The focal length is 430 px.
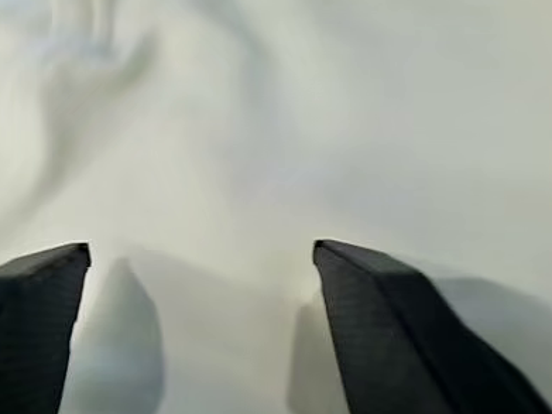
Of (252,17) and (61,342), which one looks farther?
(252,17)

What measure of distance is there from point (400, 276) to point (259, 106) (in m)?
0.096

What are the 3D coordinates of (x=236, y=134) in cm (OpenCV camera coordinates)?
(-1.3, -2.4, 14.3)

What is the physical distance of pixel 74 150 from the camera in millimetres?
147

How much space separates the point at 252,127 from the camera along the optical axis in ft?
0.476

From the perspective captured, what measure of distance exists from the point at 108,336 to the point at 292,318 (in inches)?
1.84

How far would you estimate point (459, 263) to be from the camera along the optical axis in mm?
108

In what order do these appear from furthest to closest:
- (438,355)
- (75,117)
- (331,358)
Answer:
1. (75,117)
2. (331,358)
3. (438,355)

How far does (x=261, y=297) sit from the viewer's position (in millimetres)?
107

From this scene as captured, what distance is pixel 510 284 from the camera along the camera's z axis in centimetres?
10.4

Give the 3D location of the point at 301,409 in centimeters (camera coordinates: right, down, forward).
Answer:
(0.6, 4.3, 8.9)

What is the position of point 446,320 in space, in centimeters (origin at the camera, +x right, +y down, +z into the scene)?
(2.5, 1.7, 6.4)

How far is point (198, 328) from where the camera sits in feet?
0.335

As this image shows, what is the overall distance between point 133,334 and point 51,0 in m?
0.205

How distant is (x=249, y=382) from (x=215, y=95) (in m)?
0.106

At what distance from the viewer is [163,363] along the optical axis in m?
0.097

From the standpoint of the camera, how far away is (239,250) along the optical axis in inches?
4.55

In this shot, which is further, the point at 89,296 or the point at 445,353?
the point at 89,296

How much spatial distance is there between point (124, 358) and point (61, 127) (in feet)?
0.319

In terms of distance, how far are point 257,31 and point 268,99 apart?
47 mm

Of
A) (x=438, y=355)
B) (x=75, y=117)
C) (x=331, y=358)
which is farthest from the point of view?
(x=75, y=117)

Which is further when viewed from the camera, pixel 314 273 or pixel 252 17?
pixel 252 17

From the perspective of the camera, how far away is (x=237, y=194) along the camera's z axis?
12.7cm
